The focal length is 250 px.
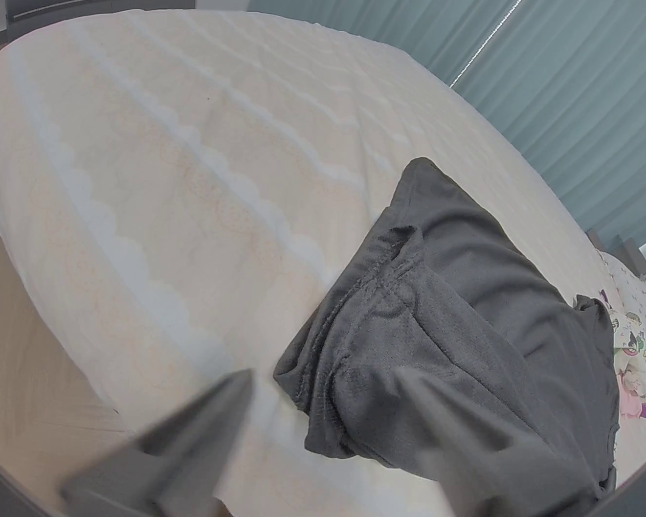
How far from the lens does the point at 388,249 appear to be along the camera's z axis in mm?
165

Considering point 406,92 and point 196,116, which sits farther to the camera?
point 406,92

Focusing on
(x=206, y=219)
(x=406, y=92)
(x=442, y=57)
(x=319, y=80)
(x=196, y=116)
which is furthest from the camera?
(x=442, y=57)

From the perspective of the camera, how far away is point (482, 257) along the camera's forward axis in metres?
0.225

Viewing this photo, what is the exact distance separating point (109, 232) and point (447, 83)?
1789 mm

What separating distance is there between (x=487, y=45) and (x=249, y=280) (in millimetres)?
1773

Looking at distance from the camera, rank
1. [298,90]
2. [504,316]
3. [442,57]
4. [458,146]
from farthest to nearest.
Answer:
[442,57]
[458,146]
[298,90]
[504,316]

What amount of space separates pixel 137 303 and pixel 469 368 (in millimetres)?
194

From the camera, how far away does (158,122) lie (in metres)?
0.143

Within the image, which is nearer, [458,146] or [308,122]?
[308,122]

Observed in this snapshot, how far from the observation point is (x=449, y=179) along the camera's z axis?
10.01 inches

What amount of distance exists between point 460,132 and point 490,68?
1184 millimetres

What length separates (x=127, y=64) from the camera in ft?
0.518

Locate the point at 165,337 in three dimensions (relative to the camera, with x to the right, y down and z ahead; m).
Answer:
(-0.067, 0.034, 0.096)

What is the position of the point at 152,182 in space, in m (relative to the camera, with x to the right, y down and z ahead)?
(-0.096, -0.042, 0.122)

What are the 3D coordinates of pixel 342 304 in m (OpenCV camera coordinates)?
(0.010, 0.025, 0.134)

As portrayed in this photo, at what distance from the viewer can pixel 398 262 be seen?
0.533 feet

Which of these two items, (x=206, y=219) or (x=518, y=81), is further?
(x=518, y=81)

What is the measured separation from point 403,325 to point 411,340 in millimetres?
10

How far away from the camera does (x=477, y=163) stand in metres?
0.413

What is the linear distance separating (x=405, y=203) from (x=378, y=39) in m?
1.783

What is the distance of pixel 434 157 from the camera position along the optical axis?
313 mm

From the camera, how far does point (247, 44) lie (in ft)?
0.905
